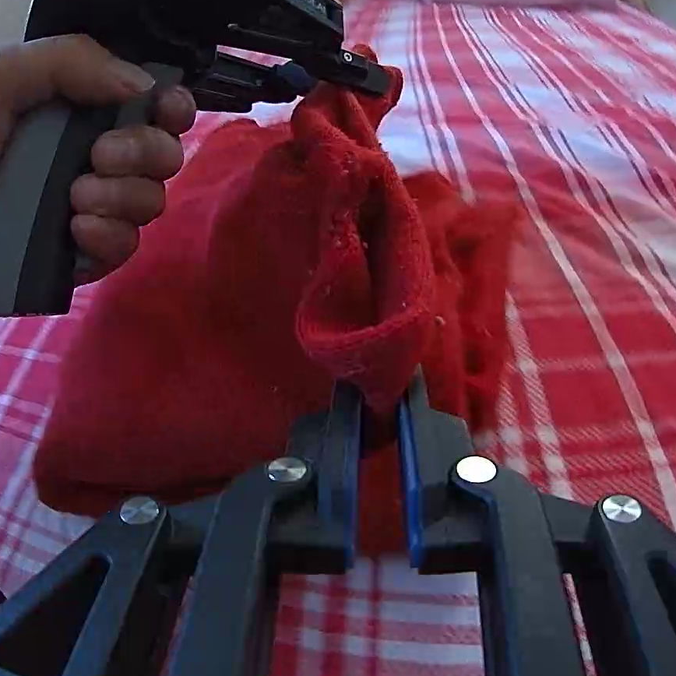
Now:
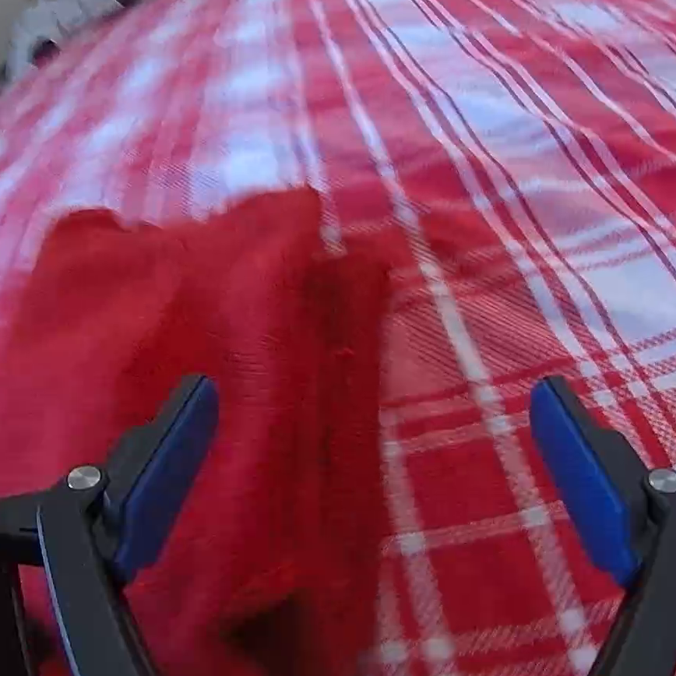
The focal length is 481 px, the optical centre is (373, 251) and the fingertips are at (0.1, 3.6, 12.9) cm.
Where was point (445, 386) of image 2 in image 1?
[551, 284]
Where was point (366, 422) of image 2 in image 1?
[496, 294]
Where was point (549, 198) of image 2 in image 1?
[628, 203]
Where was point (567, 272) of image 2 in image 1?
[638, 242]
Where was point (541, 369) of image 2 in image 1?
[619, 285]
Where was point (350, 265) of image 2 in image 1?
[484, 213]
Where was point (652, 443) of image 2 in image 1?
out of view
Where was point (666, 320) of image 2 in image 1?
out of view
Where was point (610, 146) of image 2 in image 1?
out of view
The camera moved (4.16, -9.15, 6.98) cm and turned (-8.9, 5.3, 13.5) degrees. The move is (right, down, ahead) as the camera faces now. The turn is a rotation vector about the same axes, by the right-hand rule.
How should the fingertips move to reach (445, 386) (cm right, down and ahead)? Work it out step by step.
Match in image 1: (551, 284)
Lens distortion: small
Without the rotation = (551, 284) rotated by (8.9, -5.3, -13.5) degrees = (497, 173)
Parallax in y = 173 − 386 = -213 px
Pixels from centre = 173 − 251 = -78 px
Depth = (focal length × move down − pixels from centre × move ahead) ÷ parallax = (481 × (-9.15) − (-78) × 6.98) ÷ (-213) = (-4401.15 − (-544.44)) ÷ (-213) = -3856.71 ÷ (-213) = 18.1 cm
Right of the camera ≈ 2.8 cm
Down from the camera ≈ 5.3 cm
From the fingertips = (right, down, depth) − fingertips = (2.8, 5.3, 18.1) − (0.1, 3.6, 12.9) = (2.7, 1.7, 5.2) cm
Between the fingers? no
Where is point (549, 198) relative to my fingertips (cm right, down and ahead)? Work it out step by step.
Match in image 1: (628, 203)
Lens distortion: too large to triangulate
Depth by eye ≈ 23.3 cm
Right of the camera ≈ 9.0 cm
Down from the camera ≈ -2.7 cm
From the fingertips = (right, down, depth) − fingertips = (9.0, -2.7, 23.3) − (0.1, 3.6, 12.9) = (8.9, -6.3, 10.4) cm
Between the fingers? no
